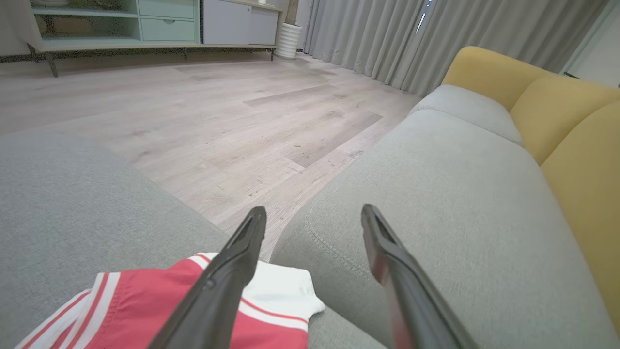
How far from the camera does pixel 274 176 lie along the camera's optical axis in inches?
40.53

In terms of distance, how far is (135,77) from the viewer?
59.58 inches

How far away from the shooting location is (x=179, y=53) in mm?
2114

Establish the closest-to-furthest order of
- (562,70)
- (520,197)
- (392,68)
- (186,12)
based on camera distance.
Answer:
1. (520,197)
2. (186,12)
3. (562,70)
4. (392,68)

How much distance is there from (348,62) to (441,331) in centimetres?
367.0

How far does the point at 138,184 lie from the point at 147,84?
1.524 m

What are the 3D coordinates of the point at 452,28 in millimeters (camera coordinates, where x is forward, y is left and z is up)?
(2509, -1537, 1799)

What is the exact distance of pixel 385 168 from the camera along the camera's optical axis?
554mm

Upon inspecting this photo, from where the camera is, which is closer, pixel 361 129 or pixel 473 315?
pixel 473 315

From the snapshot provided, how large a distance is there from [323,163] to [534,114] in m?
1.258

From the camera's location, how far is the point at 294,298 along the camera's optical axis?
0.802ft

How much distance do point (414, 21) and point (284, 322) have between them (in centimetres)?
343.1

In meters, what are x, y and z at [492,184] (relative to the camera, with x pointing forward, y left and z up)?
(0.592, -0.457, 0.025)

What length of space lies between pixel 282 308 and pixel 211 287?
181 mm

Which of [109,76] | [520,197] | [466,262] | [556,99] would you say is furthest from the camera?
[109,76]

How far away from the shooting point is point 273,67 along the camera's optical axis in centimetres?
245.8

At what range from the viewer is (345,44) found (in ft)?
10.303

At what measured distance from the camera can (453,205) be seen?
1.558 feet

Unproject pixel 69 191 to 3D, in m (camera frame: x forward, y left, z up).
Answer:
(0.291, 0.305, 0.004)

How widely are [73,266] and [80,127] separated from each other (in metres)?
1.145

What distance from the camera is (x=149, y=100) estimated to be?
131.3 centimetres

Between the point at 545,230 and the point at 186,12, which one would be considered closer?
the point at 545,230
